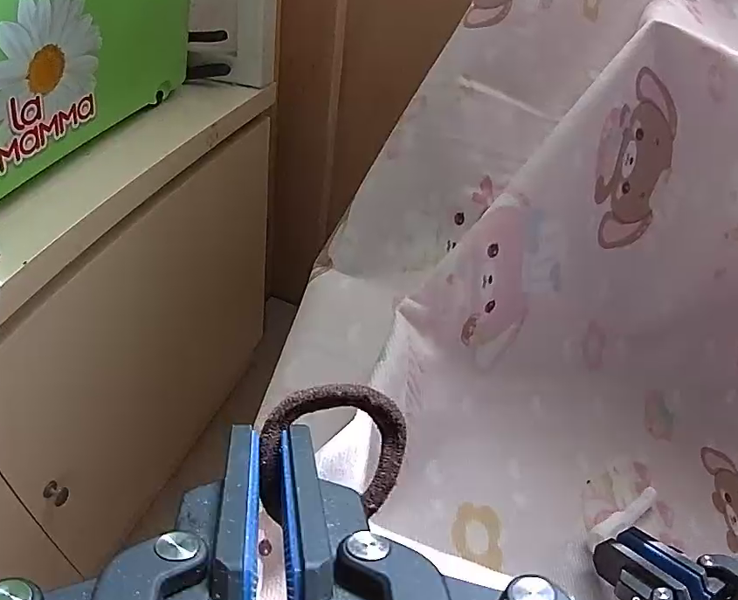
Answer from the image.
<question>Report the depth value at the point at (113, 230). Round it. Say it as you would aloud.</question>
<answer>thirty-six centimetres</answer>
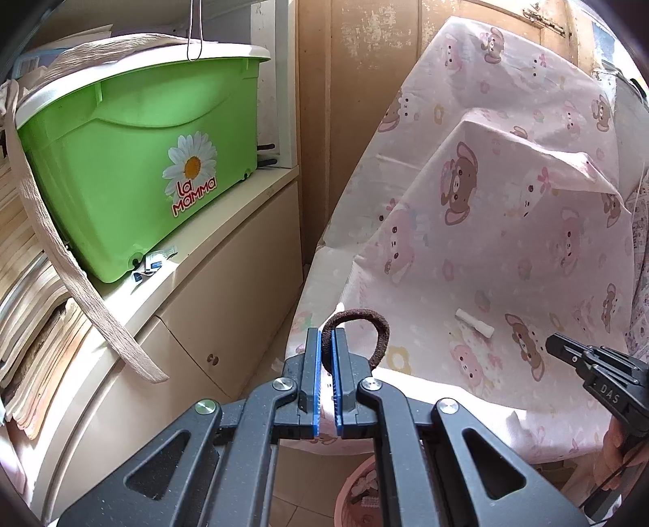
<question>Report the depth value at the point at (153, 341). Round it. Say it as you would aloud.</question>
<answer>twenty-six centimetres</answer>
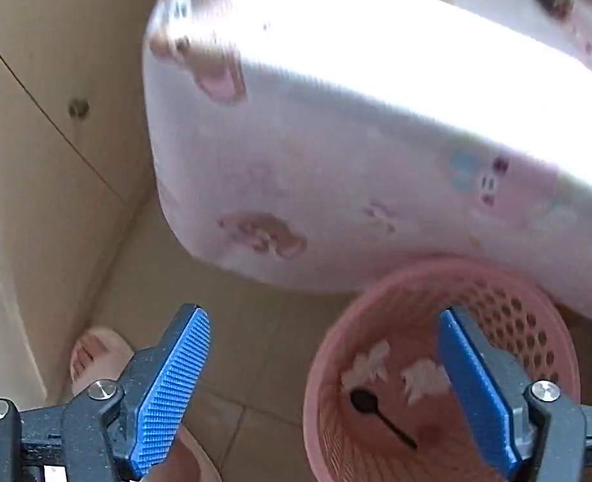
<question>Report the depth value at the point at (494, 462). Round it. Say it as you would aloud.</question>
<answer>six centimetres</answer>
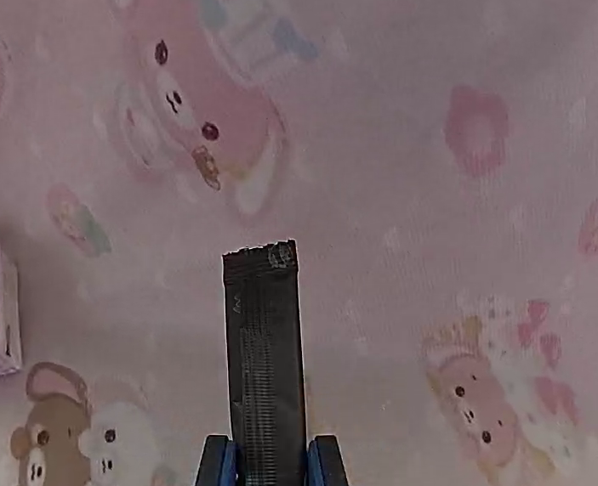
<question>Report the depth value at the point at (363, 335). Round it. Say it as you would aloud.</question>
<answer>twenty centimetres</answer>
